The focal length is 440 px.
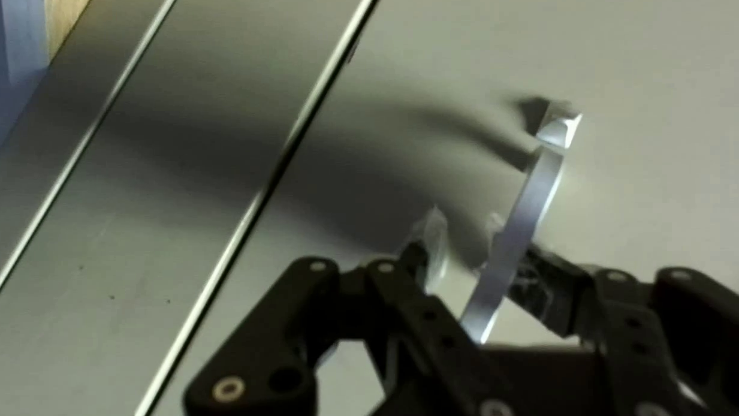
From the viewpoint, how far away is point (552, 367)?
8.9cm

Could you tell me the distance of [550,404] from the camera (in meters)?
0.08

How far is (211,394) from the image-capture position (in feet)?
0.26

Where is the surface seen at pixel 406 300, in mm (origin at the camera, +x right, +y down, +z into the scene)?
(9, 22, 106)

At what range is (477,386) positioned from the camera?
73 millimetres

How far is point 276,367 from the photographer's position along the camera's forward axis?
0.09 m

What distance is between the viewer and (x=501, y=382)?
7.4 centimetres

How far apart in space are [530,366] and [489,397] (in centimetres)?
2.4

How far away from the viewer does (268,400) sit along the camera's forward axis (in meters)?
0.08

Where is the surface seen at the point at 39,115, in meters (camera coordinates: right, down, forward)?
(-0.131, -0.037, 0.177)

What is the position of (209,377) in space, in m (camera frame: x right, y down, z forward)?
(-0.030, 0.032, 0.084)

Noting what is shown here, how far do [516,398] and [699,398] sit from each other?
0.203 ft

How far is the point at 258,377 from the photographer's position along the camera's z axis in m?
0.08

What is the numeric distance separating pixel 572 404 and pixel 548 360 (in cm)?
1.2

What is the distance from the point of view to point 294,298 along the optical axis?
10.9cm

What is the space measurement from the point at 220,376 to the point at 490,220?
4.55 inches
